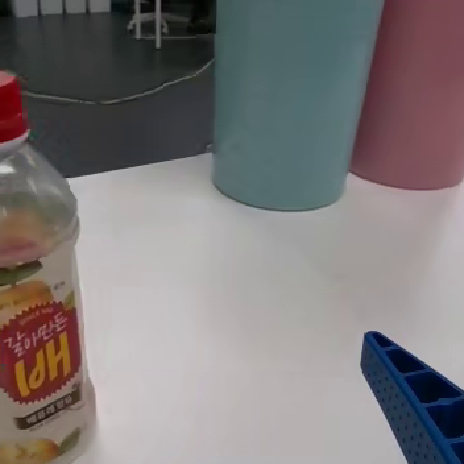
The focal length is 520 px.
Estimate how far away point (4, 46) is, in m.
5.344
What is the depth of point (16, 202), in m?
0.208
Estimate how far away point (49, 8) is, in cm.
646.6
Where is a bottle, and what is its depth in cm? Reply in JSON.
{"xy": [0, 239], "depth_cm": 20.5}
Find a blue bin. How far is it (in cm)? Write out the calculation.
Pixel: (293, 73)
Edges: (216, 85), (364, 88)
Span in pixels = √((364 - 216)² + (88 - 85)²) = 148 px
Real span ≈ 14.2 cm
Distance = focal length · real span / span in pixels = 520 · 14.2 / 148 = 49.9 cm
